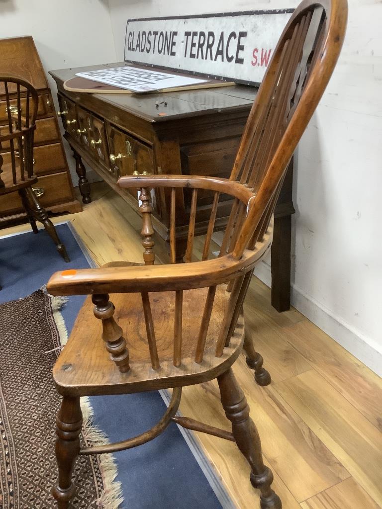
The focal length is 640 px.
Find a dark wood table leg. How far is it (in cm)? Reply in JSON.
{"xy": [283, 245], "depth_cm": 226.0}
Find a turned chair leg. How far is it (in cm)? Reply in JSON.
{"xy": [45, 221], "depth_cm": 299.3}
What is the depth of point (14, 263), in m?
3.043
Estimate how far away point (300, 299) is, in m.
2.380
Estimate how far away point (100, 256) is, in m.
2.999
